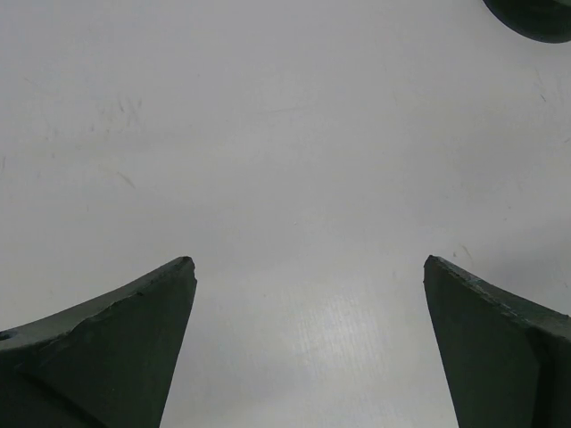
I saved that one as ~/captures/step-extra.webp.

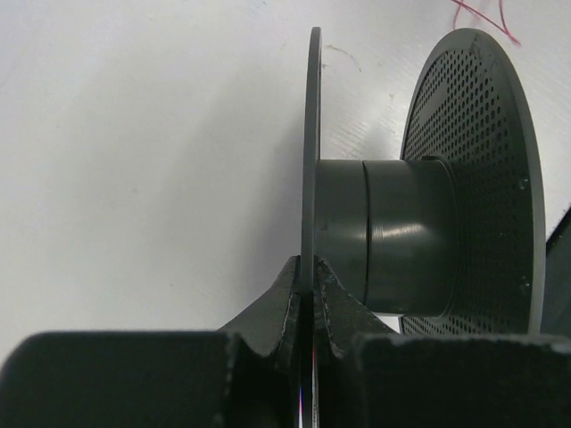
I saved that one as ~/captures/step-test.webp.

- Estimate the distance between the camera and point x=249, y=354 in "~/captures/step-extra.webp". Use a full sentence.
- Measured from the camera, point x=249, y=354 in "~/captures/step-extra.webp" is 38.5 cm away.
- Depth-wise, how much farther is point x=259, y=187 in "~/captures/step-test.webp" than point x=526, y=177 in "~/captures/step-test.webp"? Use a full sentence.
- The depth offset of point x=259, y=187 in "~/captures/step-test.webp" relative to point x=526, y=177 in "~/captures/step-test.webp" is 21.1 cm.
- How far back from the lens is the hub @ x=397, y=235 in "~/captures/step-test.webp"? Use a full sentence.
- The distance from the camera to the hub @ x=397, y=235 in "~/captures/step-test.webp" is 16.2 cm.
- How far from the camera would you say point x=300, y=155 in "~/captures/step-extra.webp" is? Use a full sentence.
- Relative to the camera, point x=300, y=155 in "~/captures/step-extra.webp" sits at a depth of 45.7 cm.
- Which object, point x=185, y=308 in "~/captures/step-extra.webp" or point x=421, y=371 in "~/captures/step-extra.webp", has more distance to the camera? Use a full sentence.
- Between point x=185, y=308 in "~/captures/step-extra.webp" and point x=421, y=371 in "~/captures/step-extra.webp", the object deeper in the scene is point x=421, y=371 in "~/captures/step-extra.webp".
